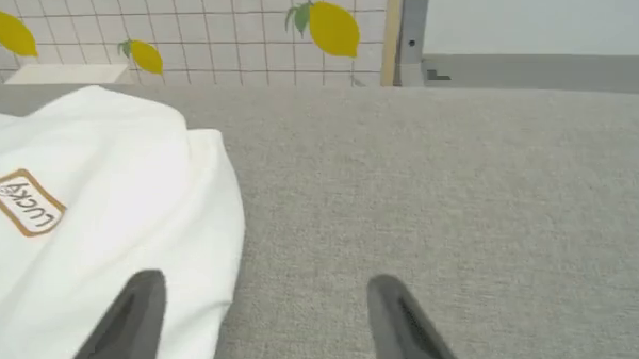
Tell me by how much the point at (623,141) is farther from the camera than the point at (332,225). Depth-wise, the point at (623,141) exceeds the point at (332,225) by 0.073 metres.
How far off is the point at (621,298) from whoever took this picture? In camera coordinates, the point at (621,298) has a depth of 0.235 metres.
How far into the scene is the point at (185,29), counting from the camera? Seen from the camera, the point at (185,29) lies at a depth of 0.908 metres.
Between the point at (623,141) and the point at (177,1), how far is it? Straight-line distance, the point at (177,1) to the point at (623,141): 0.733 metres.
